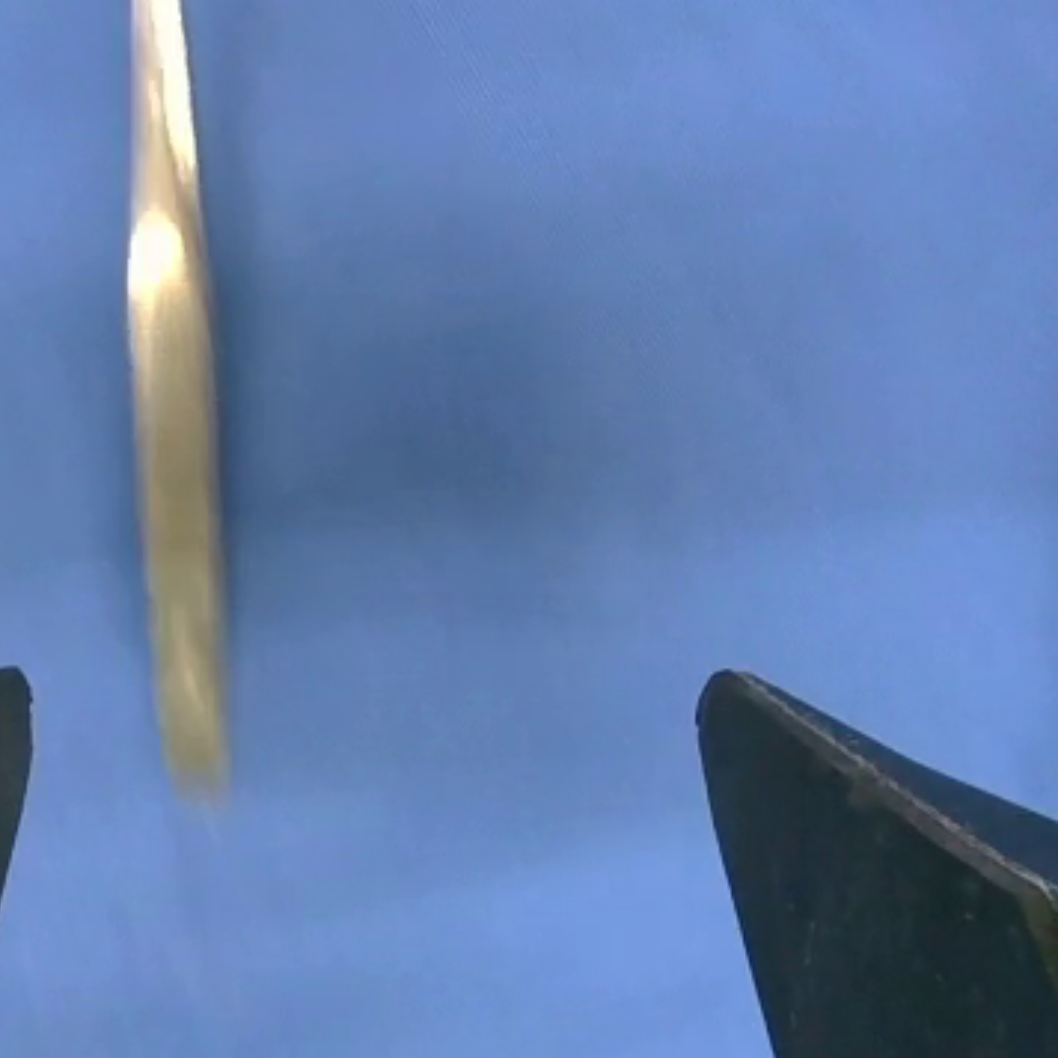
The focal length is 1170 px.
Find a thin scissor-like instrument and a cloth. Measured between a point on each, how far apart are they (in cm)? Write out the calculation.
Thin scissor-like instrument: pixel (167, 289), depth ≈ 16.6 cm
Cloth: pixel (756, 263), depth ≈ 16.8 cm
Offset in the image plane ≈ 8.5 cm
Depth offset = 16.8 − 16.6 = 0.2 cm
Total distance = √(offset in the image plane² + depth offset²) = √(8.5² + 0.2²) = 8.5 cm
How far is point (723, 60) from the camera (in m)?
0.158
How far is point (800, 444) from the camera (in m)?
0.179
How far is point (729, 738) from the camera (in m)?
0.141
